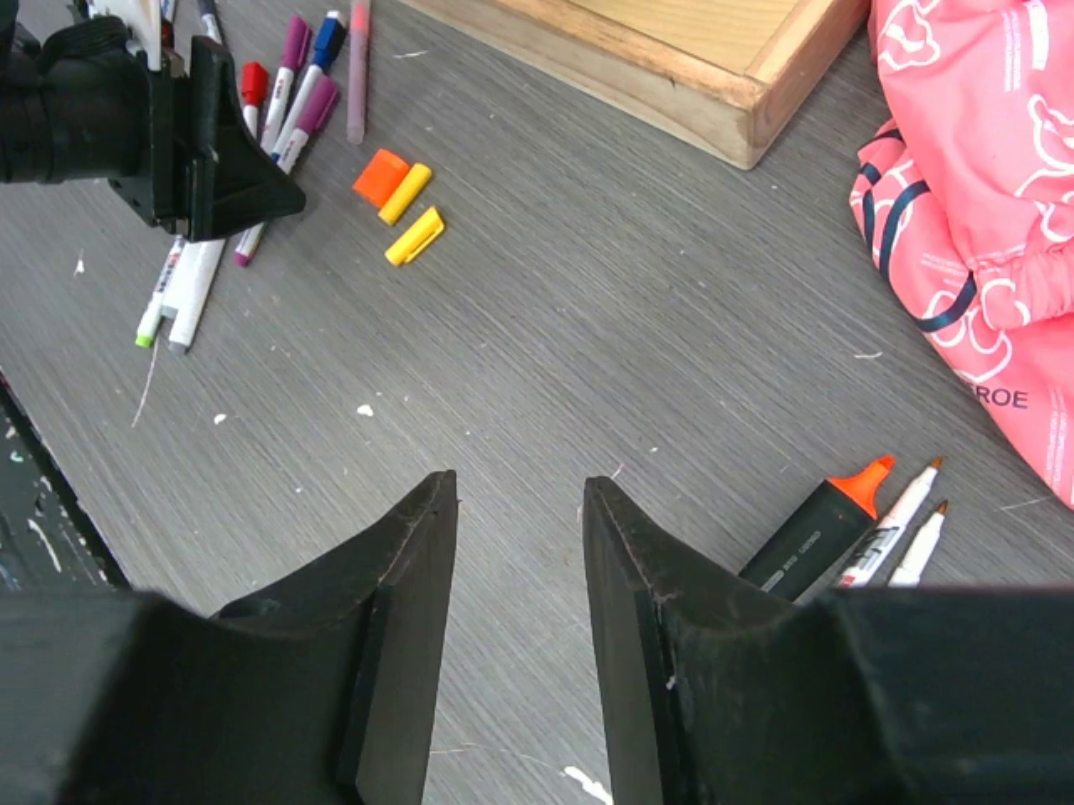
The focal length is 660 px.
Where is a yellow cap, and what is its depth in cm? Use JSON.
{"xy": [420, 175], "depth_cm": 40.2}
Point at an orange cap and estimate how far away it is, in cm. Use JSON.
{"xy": [386, 171], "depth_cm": 40.6}
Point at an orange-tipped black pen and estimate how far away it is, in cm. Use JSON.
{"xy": [833, 519], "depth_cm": 29.2}
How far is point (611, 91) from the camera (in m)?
0.369
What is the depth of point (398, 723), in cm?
8.3
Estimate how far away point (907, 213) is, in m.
0.287
